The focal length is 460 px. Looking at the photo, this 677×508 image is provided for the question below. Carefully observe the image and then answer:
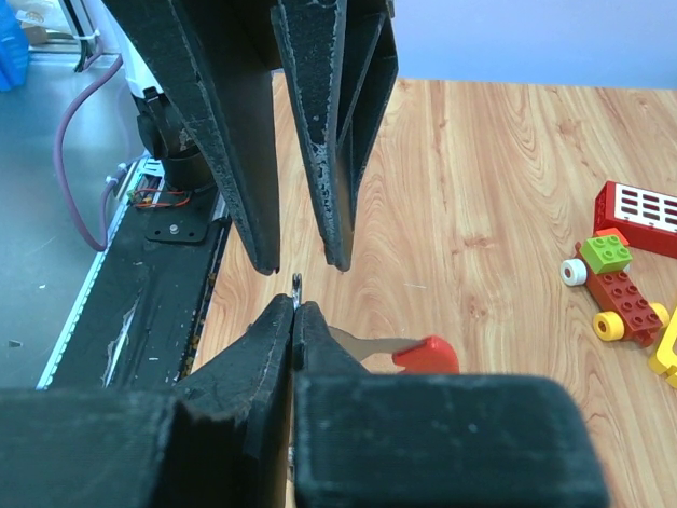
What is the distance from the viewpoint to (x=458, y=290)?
19.39 inches

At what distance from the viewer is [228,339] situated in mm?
451

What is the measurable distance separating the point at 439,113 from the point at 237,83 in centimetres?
58.4

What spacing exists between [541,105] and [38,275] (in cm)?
70.2

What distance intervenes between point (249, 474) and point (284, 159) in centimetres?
57.6

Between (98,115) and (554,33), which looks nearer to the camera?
(98,115)

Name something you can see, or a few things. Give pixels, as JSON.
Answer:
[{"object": "red-headed key", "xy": [426, 353]}]

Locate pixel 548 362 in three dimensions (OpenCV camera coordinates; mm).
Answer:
(197, 103, 446)

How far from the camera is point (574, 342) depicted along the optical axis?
1.510 feet

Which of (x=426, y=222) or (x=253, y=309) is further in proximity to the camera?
(x=426, y=222)

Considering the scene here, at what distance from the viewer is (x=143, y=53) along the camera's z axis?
117 millimetres

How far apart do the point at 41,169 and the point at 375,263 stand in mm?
455

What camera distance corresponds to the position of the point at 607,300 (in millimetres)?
464

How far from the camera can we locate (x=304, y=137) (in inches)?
4.83

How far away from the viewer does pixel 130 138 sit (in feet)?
2.057

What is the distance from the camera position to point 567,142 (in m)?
0.639

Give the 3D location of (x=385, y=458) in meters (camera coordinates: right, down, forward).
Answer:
(0.003, 0.014, 0.031)

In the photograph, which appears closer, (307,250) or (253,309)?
(253,309)
